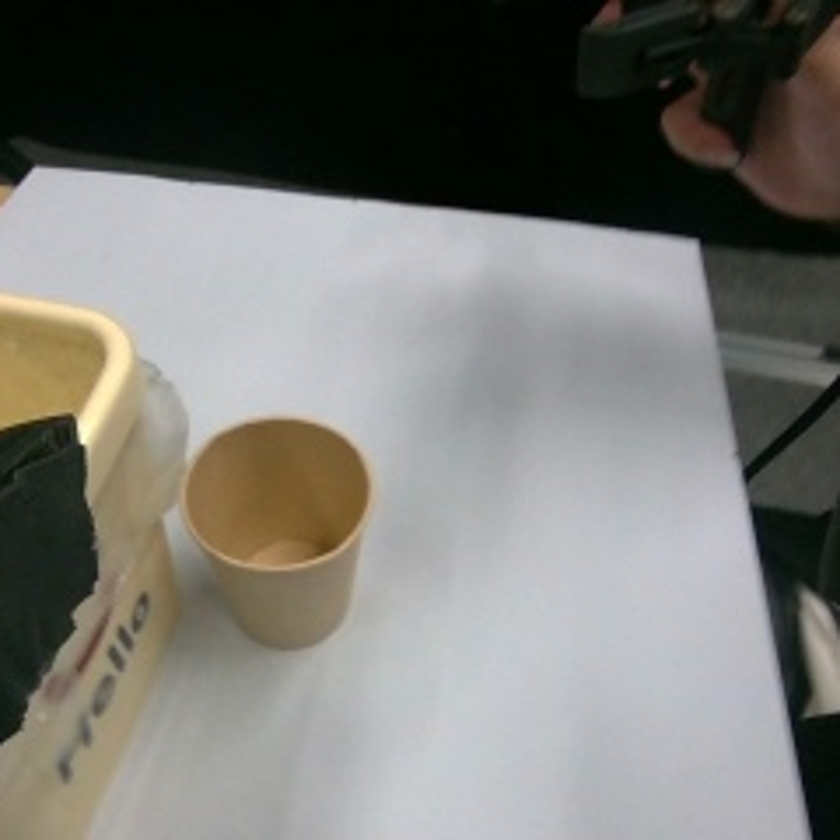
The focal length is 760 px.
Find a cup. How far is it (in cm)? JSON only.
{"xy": [278, 526], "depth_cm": 35.8}
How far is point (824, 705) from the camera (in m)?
0.355
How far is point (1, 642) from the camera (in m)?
0.074
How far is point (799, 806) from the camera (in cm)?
29.5
